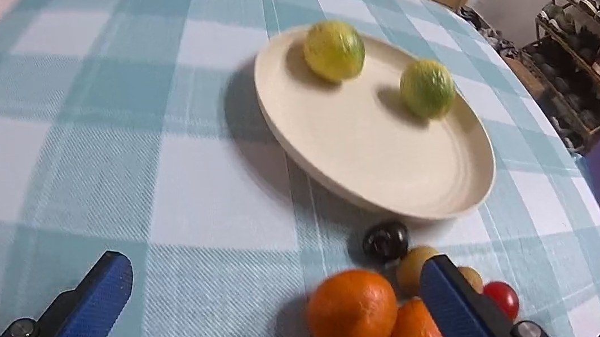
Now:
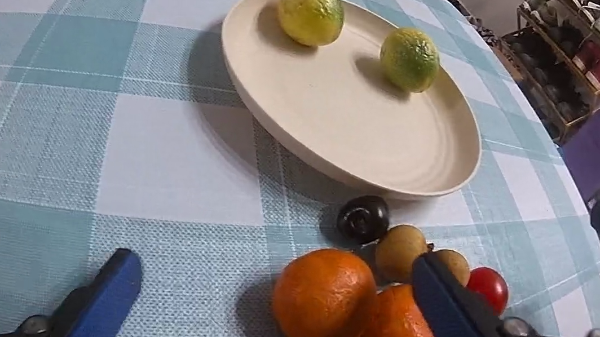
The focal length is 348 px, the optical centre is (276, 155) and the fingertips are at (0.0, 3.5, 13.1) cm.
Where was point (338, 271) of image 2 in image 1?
[362, 287]
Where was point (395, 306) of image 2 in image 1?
[412, 317]
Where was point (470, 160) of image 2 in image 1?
[486, 180]
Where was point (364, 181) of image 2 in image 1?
[386, 208]
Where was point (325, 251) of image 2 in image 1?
[352, 271]
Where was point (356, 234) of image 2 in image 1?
[379, 256]
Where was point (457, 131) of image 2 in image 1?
[474, 153]
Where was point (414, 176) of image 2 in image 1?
[433, 199]
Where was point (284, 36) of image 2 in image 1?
[310, 74]
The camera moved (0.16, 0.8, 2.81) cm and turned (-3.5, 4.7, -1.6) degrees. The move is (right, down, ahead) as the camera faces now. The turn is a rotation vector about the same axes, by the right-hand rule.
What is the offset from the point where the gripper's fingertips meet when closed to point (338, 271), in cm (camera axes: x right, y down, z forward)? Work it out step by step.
Match in image 1: (362, 287)
Lens distortion: too large to triangulate
Depth ~ 14.2 cm
Right of the camera ~ 2.7 cm
Down from the camera ~ 5.0 cm
Offset = (right, down, depth) - fingertips = (2.7, 5.0, 14.2) - (0.0, 3.5, 13.1) = (2.7, 1.5, 1.1) cm
Between the fingers? maybe
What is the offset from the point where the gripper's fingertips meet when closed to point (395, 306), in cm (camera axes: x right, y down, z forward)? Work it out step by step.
Match in image 1: (412, 317)
Lens distortion: too large to triangulate
Depth ~ 14.3 cm
Right of the camera ~ 5.5 cm
Down from the camera ~ 7.0 cm
Offset = (right, down, depth) - fingertips = (5.5, 7.0, 14.3) - (0.0, 3.5, 13.1) = (5.5, 3.5, 1.2) cm
Between the fingers? no
